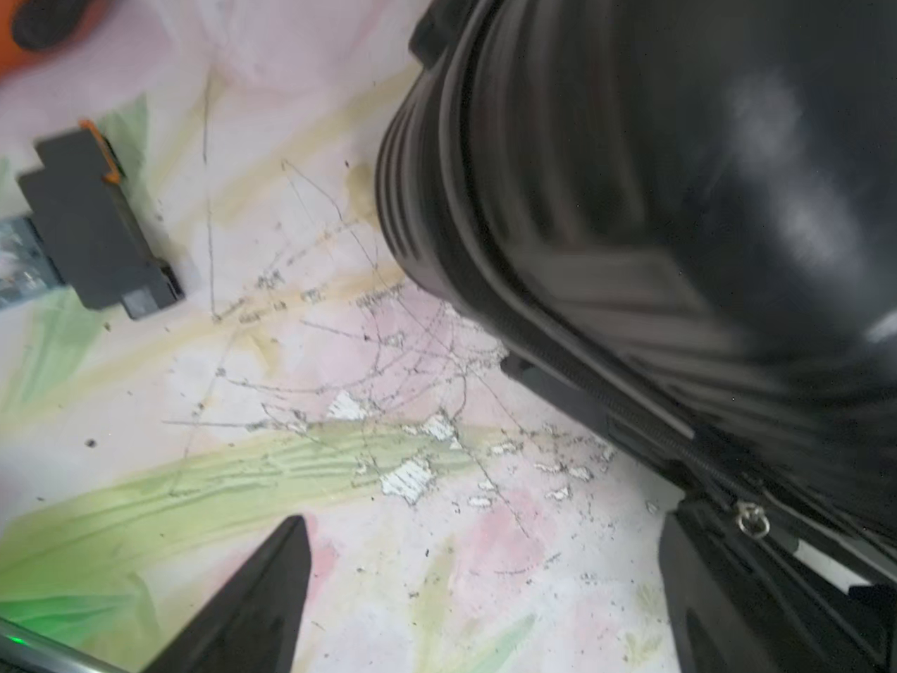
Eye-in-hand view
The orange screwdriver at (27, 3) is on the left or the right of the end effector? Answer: Left
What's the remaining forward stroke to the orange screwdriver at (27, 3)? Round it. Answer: 0.14 metres
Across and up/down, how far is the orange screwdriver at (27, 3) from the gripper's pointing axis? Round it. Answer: 0.17 metres to the left, then 0.09 metres up
